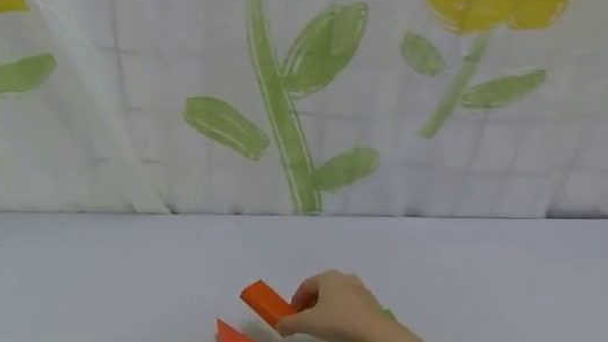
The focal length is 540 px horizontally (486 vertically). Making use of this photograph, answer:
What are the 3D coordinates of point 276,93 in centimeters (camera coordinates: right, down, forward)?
(-3.2, -10.2, 63.7)

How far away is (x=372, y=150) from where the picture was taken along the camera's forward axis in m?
0.704

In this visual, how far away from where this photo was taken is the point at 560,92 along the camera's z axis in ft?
2.210

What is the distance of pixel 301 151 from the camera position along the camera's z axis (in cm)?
69.3

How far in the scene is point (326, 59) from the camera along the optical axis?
0.603 m

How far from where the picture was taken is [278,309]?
537 millimetres

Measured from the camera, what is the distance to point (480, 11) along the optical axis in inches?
23.63

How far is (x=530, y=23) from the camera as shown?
61.4 centimetres

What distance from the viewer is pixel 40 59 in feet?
1.845

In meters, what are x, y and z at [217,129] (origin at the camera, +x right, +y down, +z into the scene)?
(-0.105, -0.056, 0.656)

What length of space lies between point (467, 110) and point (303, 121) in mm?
191

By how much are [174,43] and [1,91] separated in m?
0.212

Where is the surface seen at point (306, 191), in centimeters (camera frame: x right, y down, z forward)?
(0.1, 3.0, 73.4)

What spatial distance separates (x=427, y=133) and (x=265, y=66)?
22.7 centimetres

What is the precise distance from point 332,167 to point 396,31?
0.679 ft

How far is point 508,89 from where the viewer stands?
66.2 centimetres

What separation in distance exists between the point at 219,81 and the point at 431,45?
0.241 m
